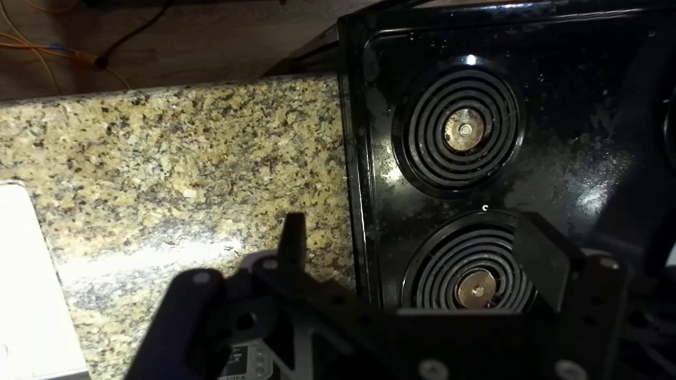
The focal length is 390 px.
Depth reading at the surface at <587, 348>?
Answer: roughly 7.5 centimetres
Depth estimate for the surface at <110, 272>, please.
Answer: roughly 53.8 centimetres
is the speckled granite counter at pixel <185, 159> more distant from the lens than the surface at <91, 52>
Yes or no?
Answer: no
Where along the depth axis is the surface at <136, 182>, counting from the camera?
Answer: roughly 51.5 centimetres
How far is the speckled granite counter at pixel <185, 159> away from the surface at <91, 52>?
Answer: roughly 122.8 centimetres
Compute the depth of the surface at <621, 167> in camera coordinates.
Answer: roughly 52.7 centimetres
